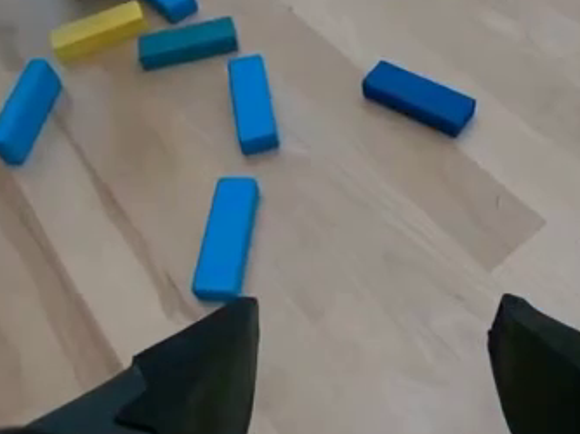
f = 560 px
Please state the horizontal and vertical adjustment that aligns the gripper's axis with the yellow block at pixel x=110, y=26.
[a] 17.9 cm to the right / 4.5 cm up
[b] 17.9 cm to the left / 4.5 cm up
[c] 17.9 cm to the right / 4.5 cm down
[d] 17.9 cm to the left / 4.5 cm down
b
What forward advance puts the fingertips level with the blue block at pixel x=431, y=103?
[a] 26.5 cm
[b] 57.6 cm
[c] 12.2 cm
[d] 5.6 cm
a
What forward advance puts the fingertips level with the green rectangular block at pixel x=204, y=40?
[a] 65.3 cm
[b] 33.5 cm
b
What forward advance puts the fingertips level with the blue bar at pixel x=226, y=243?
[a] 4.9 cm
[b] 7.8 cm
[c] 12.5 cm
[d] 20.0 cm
d
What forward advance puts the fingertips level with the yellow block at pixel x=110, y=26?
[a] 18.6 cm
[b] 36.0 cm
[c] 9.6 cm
b
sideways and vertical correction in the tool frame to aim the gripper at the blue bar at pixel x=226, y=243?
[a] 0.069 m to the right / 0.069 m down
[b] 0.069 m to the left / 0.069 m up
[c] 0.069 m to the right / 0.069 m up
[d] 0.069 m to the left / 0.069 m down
d
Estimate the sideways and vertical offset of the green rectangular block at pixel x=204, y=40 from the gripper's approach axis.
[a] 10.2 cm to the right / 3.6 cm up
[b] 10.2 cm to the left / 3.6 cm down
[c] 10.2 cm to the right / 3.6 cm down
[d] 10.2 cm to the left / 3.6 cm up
d
